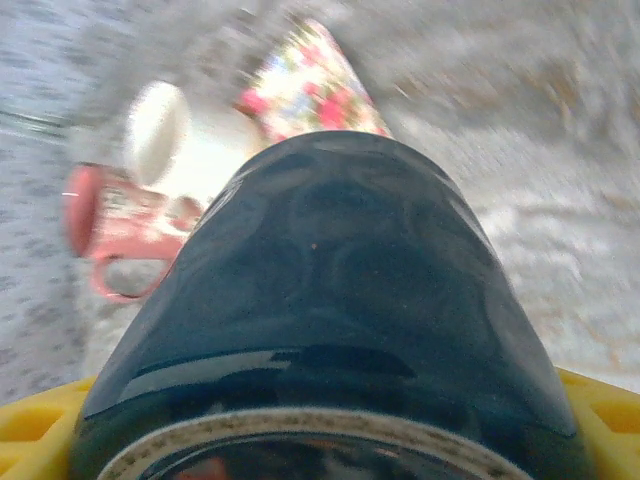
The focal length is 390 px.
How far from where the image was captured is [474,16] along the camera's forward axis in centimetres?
26.1

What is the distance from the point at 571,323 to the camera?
21.8 centimetres

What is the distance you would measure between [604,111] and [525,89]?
0.149 ft

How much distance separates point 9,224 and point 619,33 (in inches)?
32.53

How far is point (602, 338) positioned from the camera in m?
0.21

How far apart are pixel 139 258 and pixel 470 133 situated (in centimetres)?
31.0

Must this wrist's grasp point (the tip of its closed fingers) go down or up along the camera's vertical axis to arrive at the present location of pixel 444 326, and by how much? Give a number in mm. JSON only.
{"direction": "up", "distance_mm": 22}

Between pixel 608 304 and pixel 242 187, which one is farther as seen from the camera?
pixel 608 304

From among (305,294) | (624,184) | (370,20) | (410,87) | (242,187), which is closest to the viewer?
(305,294)

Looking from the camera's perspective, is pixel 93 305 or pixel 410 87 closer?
pixel 410 87

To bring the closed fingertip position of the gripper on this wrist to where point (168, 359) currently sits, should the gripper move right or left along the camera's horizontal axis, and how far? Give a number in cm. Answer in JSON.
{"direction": "left", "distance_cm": 2.4}

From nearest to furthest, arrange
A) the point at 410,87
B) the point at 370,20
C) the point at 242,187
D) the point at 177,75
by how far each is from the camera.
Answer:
1. the point at 242,187
2. the point at 410,87
3. the point at 370,20
4. the point at 177,75

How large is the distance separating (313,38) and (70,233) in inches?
11.48

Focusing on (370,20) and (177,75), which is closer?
(370,20)

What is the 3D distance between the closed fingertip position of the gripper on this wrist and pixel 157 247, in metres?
0.32

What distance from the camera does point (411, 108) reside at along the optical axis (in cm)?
28.6

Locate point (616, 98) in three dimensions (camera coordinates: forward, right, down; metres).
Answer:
(0.211, 0.161, -0.077)

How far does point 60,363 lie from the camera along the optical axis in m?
0.65

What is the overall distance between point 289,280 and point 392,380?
22mm

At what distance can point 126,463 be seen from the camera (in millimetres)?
55

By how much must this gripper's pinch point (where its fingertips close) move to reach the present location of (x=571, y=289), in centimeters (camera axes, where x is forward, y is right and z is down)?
(12.6, 14.1, -0.8)

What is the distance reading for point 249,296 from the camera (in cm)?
6.2

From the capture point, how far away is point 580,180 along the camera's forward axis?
0.22 meters

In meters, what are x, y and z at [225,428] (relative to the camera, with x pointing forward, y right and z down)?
(0.055, -0.013, 0.026)

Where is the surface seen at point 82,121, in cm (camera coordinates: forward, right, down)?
(67.0, -41.4, -20.6)

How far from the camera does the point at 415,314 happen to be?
61 mm

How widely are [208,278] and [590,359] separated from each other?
0.749ft
